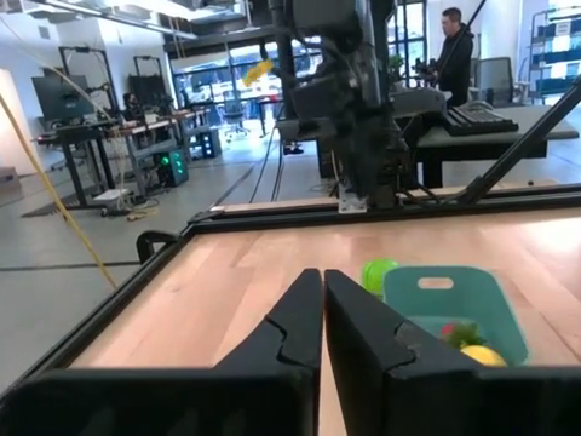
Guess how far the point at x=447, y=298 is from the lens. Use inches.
Around 15.5 in.
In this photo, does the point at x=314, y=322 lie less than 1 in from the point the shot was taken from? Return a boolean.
False
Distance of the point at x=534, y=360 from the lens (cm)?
About 33.1 cm from the camera.
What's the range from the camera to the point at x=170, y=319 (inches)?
About 18.6 in.
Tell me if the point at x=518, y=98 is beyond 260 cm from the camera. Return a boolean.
True
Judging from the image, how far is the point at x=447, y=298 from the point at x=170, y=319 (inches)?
Around 12.4 in.
